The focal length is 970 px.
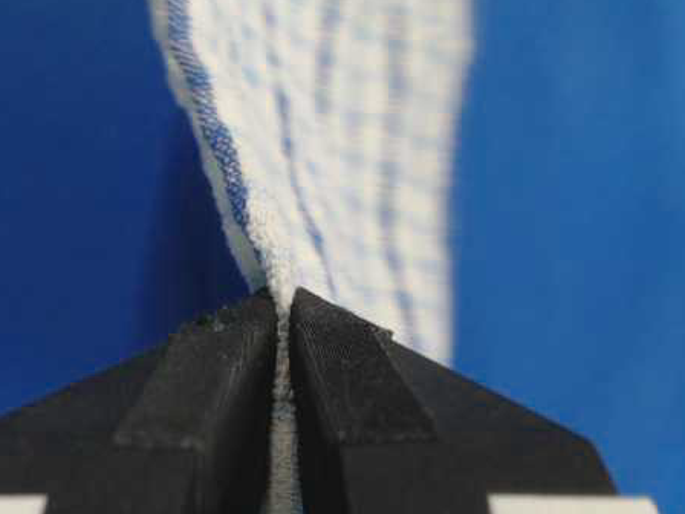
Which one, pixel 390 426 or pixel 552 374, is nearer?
pixel 390 426

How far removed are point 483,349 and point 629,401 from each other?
1.83 inches

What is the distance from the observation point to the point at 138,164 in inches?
10.79

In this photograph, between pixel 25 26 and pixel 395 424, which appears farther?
pixel 25 26

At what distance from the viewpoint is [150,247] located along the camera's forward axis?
10.62 inches

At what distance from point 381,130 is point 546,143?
0.180 ft

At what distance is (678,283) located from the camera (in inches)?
11.92

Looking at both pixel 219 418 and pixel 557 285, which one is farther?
pixel 557 285

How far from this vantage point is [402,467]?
0.09 m

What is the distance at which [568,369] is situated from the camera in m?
0.29

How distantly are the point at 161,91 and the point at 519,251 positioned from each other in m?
0.12

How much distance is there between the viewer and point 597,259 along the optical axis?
29.9 cm

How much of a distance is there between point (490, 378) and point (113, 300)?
0.361 ft

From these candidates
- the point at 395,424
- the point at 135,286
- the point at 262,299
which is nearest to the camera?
the point at 395,424

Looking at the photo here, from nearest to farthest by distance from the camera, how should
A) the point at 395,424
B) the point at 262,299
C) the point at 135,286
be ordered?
1. the point at 395,424
2. the point at 262,299
3. the point at 135,286

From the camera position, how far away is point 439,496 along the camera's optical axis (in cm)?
8.6

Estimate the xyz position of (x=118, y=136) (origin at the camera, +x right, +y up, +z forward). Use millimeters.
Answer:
(-64, 34, 275)

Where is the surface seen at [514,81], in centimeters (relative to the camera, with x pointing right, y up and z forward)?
(5.3, 5.4, 30.5)

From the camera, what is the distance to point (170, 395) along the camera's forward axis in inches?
4.07

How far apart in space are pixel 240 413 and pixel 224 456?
13mm

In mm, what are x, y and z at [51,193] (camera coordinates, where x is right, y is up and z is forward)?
(-82, 18, 267)

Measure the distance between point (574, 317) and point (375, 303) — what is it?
0.208 ft

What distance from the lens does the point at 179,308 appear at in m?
0.27
